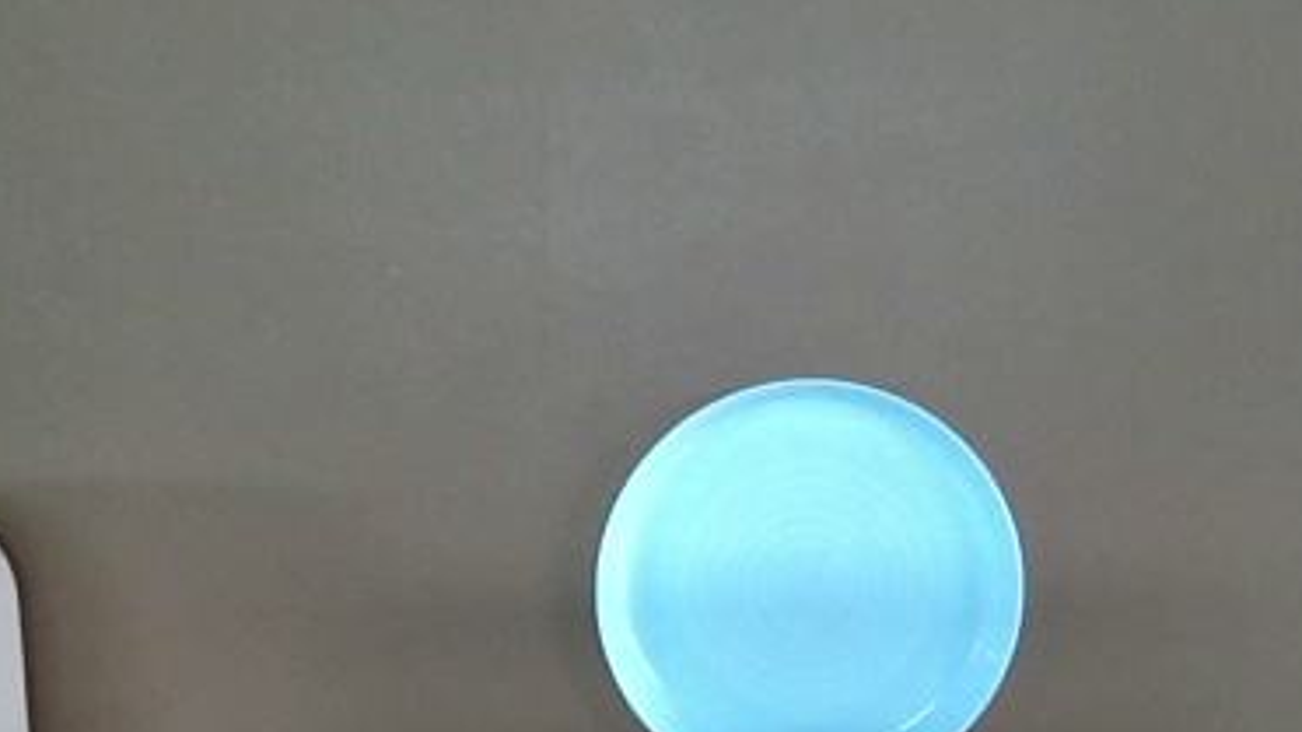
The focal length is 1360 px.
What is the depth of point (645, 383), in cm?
59.2
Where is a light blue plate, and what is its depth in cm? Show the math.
Position in the image: (810, 586)
Endpoints: (596, 590), (1023, 590)
Size in the image = 1023 - 596 = 427 px
True size ≈ 18.6 cm
Depth = focal length * true size / size in the image = 1360 * 18.6 / 427 = 59.2 cm
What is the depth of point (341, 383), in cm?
59.4
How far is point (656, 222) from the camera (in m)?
0.581
